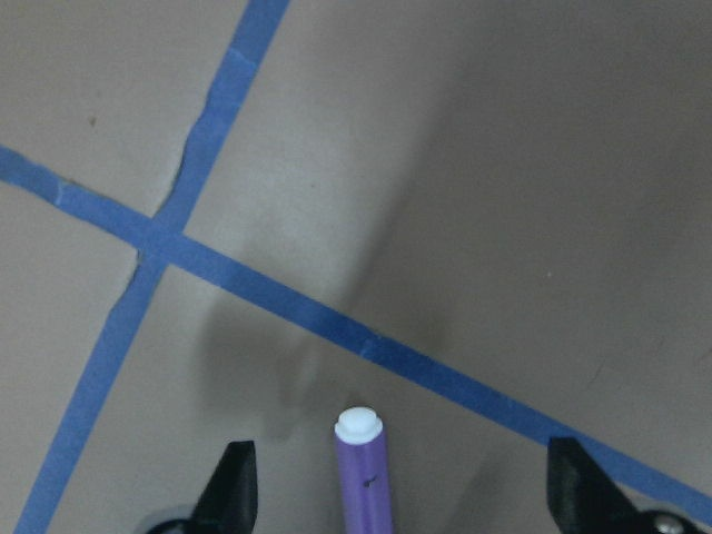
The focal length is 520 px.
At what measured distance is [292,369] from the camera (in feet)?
0.54

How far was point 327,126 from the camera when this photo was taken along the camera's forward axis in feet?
0.48

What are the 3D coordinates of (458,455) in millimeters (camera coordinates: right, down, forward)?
(33, 63, 173)

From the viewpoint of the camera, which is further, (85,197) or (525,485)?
(525,485)

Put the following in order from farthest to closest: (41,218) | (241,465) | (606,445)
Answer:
(606,445)
(41,218)
(241,465)

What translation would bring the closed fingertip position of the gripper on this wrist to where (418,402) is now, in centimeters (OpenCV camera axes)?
(0.7, -1.4, 0.8)

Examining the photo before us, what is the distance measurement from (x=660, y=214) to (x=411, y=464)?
11.2 centimetres

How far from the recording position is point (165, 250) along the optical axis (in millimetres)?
155

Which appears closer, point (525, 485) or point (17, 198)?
point (17, 198)

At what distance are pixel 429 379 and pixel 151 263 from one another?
0.09 m

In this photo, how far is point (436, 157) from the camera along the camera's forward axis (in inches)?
5.90

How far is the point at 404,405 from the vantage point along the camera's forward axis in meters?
0.17

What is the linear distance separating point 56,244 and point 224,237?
50 millimetres

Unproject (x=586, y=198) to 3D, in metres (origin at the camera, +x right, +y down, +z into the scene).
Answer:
(0.068, -0.021, 0.153)

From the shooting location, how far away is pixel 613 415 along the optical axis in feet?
0.56

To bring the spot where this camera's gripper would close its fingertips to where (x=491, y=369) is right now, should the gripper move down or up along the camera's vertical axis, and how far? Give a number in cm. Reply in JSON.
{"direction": "up", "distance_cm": 2.5}

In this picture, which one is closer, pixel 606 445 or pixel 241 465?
pixel 241 465

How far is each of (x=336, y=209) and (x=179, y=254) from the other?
0.05m

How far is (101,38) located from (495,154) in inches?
4.51

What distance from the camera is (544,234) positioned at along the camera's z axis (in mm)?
156

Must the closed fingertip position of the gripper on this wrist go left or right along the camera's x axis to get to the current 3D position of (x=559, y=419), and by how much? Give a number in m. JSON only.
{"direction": "right", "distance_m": 0.054}

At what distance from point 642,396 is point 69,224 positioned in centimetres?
18.8

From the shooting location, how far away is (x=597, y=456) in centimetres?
17.4

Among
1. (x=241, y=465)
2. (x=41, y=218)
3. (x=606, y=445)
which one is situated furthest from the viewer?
(x=606, y=445)

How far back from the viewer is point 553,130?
0.488 feet

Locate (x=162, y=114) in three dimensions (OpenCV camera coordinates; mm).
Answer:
(-55, -44, 146)

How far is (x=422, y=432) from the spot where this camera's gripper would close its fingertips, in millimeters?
14
